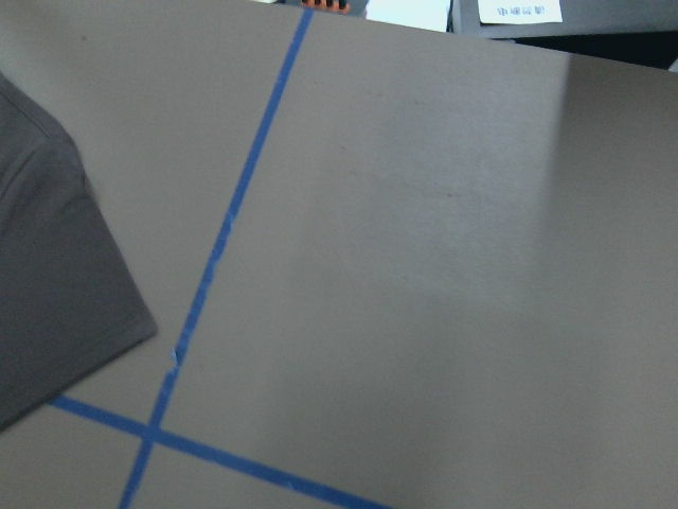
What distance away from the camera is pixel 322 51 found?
0.464m

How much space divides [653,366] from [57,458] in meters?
0.449

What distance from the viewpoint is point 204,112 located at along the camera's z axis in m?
0.456

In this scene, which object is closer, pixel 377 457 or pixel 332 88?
pixel 377 457

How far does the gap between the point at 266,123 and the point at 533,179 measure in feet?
0.779

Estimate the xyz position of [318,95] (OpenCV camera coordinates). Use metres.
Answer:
(-0.020, -0.144, 0.450)

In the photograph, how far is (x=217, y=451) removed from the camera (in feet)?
1.194

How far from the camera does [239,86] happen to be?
461 mm

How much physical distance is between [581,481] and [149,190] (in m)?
0.409

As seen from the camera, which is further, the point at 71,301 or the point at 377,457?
the point at 71,301

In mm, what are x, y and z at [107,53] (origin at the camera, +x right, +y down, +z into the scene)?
(-232, -199, 487)

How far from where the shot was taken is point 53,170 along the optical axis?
45.1 cm

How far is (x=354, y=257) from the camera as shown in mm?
400

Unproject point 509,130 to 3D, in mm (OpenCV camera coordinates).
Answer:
(145, -105, 421)

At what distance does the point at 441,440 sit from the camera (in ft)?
1.154

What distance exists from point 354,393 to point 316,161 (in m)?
0.198

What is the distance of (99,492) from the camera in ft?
1.188

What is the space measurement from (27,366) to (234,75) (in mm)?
310

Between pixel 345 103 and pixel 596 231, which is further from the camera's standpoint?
pixel 345 103

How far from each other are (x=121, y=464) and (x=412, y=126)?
1.178 ft

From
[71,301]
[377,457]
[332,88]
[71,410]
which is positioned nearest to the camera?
[377,457]

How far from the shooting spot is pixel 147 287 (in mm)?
409

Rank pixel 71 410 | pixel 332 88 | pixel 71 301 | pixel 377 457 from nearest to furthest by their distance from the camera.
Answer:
pixel 377 457 → pixel 71 410 → pixel 71 301 → pixel 332 88
